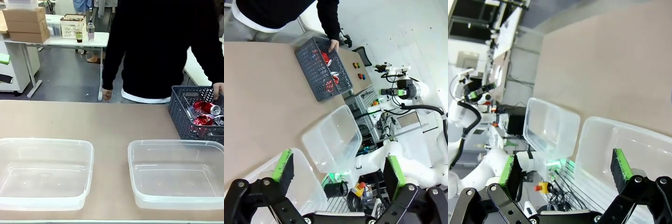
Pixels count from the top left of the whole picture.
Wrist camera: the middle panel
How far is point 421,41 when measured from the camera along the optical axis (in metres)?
3.044

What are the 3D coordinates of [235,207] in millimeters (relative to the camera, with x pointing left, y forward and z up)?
(56, 72, -54)

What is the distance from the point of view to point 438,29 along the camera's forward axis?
2831mm

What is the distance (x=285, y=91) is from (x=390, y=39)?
131.60 inches

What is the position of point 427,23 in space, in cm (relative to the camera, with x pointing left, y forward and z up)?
(-195.5, 289.1, 189.4)

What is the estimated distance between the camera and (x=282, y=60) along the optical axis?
0.689 metres

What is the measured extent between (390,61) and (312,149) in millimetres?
3284

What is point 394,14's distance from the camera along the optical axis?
3.113 m

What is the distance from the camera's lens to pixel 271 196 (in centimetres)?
8.7

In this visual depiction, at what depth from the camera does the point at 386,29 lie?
327.1 centimetres

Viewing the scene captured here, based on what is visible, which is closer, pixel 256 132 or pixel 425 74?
pixel 256 132

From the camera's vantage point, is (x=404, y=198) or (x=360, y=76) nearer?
(x=404, y=198)

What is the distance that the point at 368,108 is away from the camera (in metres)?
2.121

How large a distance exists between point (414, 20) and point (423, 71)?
1.117 m

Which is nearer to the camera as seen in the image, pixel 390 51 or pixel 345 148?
pixel 345 148

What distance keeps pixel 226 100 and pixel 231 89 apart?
41 mm

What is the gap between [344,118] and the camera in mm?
1002
